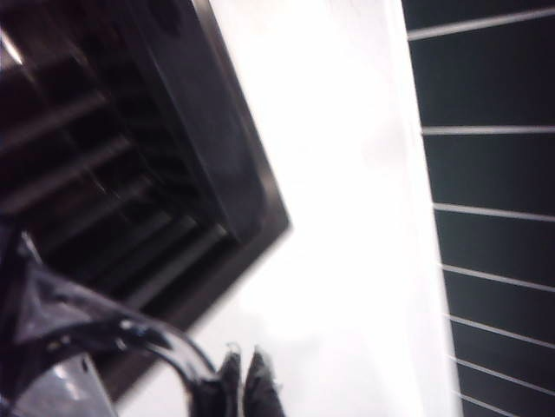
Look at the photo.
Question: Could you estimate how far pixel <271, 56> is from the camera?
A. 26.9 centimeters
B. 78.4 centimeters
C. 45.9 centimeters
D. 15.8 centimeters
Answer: A.

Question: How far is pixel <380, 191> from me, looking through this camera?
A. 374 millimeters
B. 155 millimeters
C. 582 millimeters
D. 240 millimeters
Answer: A.

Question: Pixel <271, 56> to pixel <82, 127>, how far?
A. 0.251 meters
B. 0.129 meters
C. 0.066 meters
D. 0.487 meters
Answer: B.

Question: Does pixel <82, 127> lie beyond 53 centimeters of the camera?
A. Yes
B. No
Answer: B.

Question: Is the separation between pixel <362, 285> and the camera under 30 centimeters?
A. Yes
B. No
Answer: B.

